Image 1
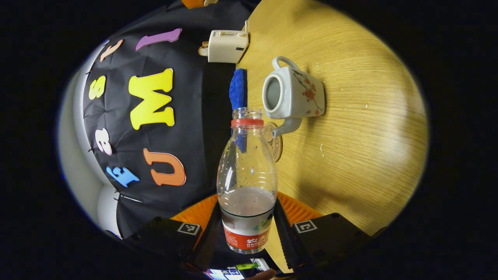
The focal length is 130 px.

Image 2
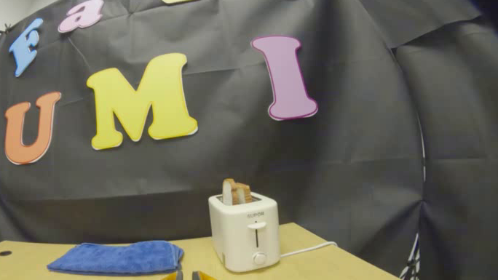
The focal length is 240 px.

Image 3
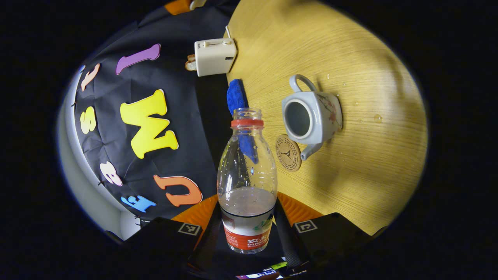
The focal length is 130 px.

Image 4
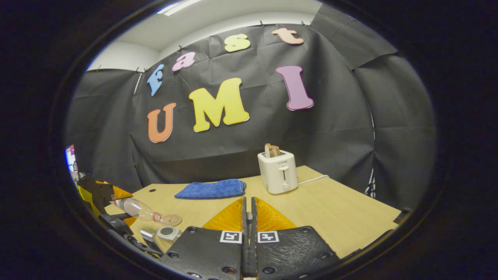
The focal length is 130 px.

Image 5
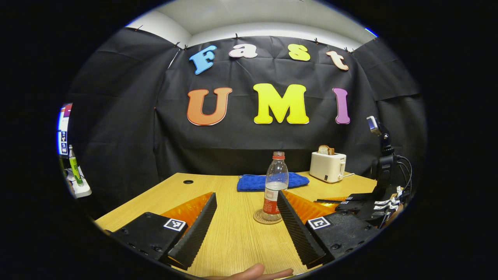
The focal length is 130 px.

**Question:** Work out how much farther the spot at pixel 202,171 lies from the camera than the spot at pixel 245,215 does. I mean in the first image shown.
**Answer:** Roughly 553 mm.

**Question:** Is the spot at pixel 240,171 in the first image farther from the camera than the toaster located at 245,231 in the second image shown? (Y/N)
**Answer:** N.

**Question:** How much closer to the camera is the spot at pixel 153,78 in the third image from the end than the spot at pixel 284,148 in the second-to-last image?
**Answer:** 310 mm.

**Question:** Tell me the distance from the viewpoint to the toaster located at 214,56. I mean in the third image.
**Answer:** Roughly 307 mm.

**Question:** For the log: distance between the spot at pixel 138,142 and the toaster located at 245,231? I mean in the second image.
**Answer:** Roughly 484 mm.

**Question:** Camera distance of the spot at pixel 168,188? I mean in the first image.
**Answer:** Roughly 626 mm.

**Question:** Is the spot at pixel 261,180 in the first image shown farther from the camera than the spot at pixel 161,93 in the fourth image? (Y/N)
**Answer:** N.

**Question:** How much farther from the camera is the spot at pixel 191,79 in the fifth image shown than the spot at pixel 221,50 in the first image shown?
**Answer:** 355 mm.

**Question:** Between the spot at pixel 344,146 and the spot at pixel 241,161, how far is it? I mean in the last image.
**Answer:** Roughly 695 mm.

